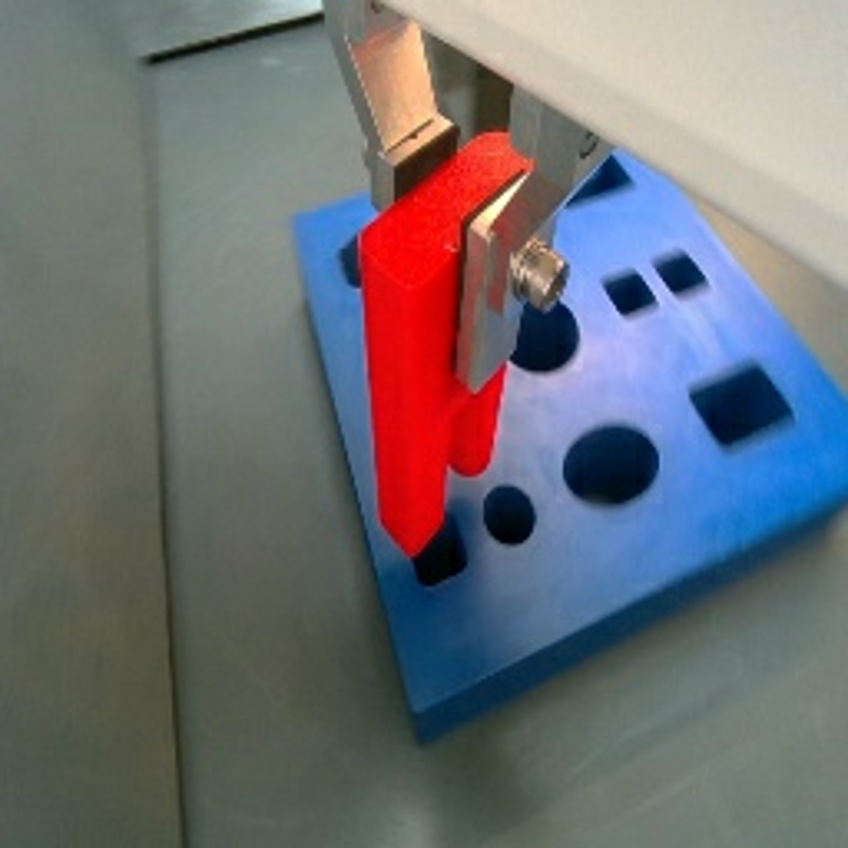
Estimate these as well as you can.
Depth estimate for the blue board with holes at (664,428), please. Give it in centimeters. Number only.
24.0
